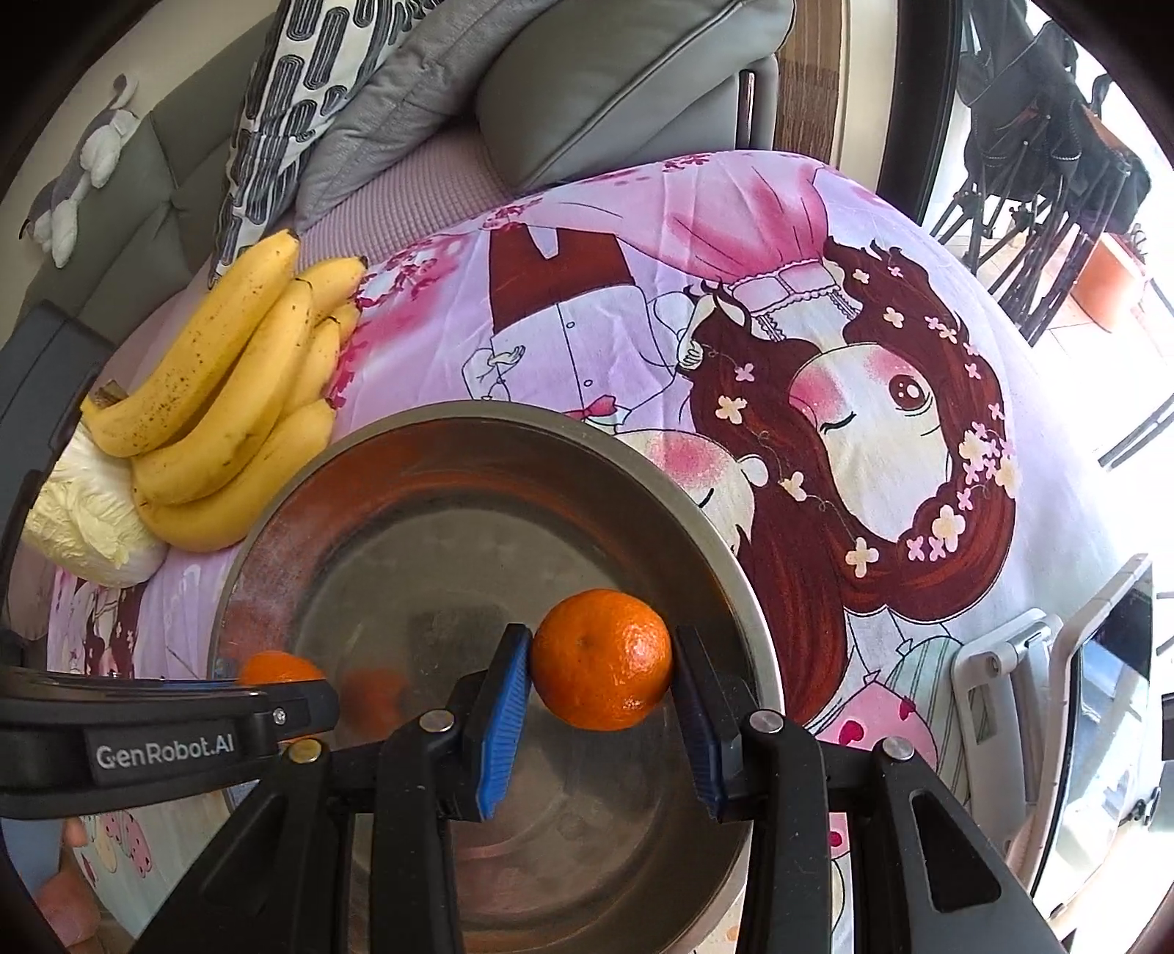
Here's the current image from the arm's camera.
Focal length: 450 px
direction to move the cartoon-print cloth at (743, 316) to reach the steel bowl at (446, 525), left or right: left
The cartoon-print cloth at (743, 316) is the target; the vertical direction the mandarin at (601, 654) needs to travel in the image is up.
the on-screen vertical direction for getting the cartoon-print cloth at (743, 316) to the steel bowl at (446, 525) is down
